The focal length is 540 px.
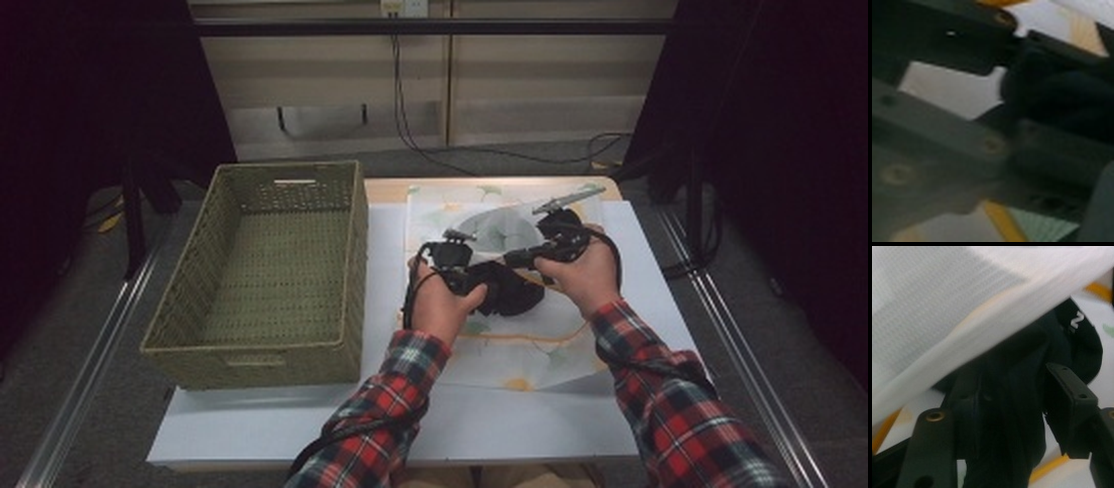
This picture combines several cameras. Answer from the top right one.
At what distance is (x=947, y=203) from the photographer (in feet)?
0.42

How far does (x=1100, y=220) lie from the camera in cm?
6.3

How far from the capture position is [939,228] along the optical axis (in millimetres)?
239

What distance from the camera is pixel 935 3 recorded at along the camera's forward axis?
0.16m

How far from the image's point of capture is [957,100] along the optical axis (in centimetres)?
25.9

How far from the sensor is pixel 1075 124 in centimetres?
13.9

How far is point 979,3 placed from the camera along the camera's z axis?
0.546ft

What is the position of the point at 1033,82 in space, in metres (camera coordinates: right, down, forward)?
(0.011, -0.011, 0.154)

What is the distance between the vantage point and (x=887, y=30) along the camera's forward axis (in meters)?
0.16

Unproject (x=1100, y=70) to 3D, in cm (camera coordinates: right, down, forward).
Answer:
(3.0, -1.4, 14.9)

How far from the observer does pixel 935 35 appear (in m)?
0.16

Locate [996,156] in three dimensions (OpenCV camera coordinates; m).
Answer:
(0.001, 0.008, 0.126)
